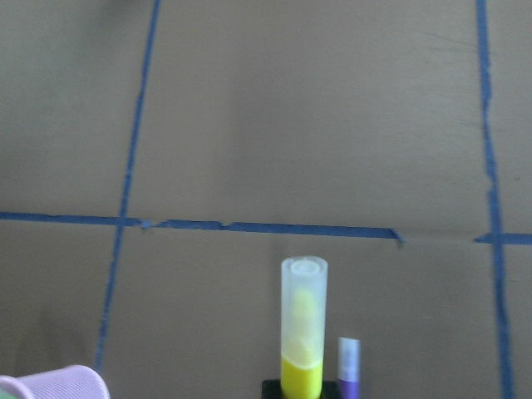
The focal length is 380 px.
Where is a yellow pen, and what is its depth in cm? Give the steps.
Position in the image: (303, 273)
Edges: (281, 327), (324, 327)
Apparent size = 324 - 281 = 43 px
Real size ≈ 1.6 cm
Depth = focal length · real size / apparent size = 380 · 1.6 / 43 = 14.1 cm
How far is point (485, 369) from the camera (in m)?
0.327
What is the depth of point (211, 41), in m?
0.489
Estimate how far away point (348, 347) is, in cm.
35.0
